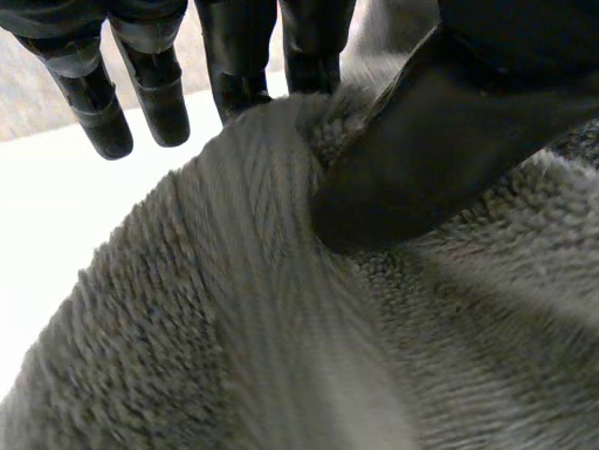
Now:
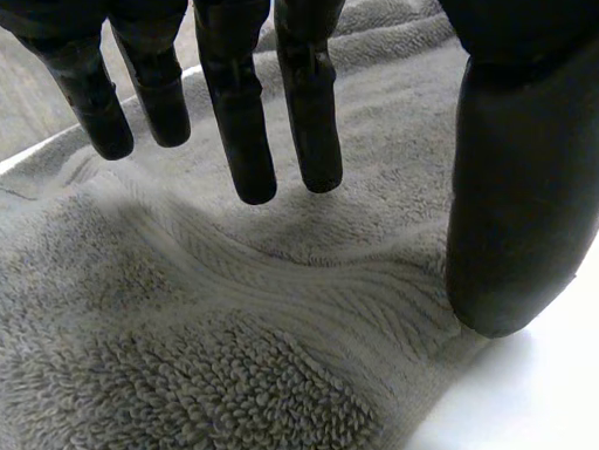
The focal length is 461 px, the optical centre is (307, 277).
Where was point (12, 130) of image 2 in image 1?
[52, 108]
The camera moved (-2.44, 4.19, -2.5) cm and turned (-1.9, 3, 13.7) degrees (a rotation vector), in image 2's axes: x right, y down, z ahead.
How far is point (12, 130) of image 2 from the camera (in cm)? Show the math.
Match in image 1: (52, 108)
Lens distortion: small
Corrected for the turn = (52, 108) rotated by (1.9, -3, -13.7) degrees = (-20, 156)
Parallax in x = -20 - 12 = -32 px
Pixels from centre = -20 - 307 = -327 px
Depth = (focal length × move right - pixels from centre × move ahead) / parallax = (461 × (-2.44) - (-327) × (-2.5)) / (-32) = (-1124.84 - 817.5) / (-32) = -1942.34 / (-32) = 60.7 cm
